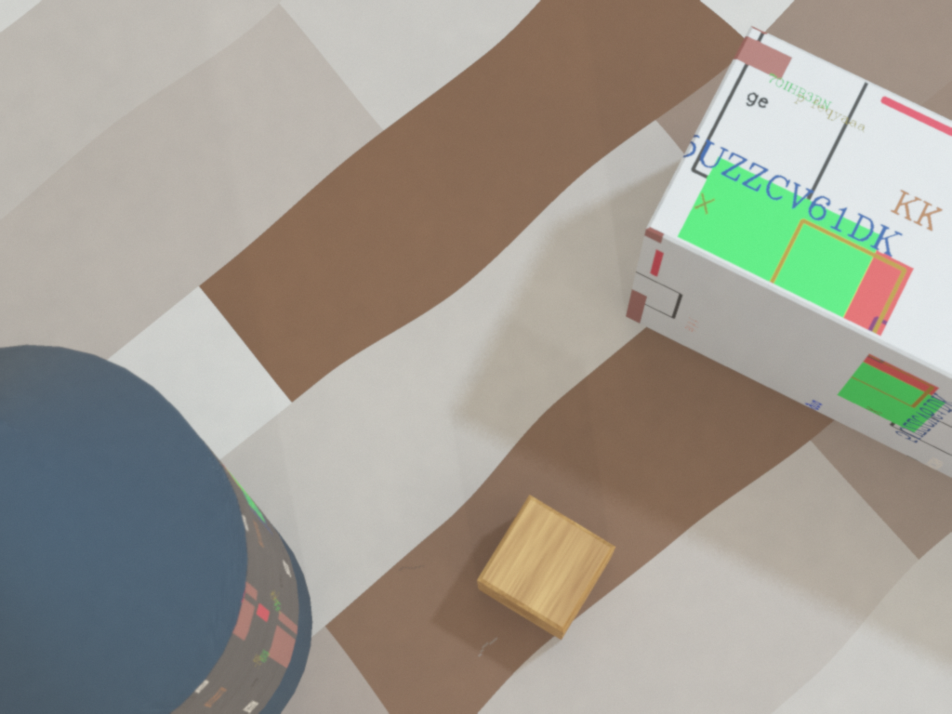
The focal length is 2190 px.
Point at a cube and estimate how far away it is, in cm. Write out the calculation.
Pixel: (545, 567)
Opposite edges: (517, 613), (573, 521)
Apparent span = √((573 - 517)² + (613 - 521)²) = 108 px
True span ≈ 2.8 cm
Depth = focal length × true span / apparent span = 2190 × 2.8 / 108 = 56.8 cm
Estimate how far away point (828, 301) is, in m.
0.512
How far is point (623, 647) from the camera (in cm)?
59.0
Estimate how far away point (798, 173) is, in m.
0.518
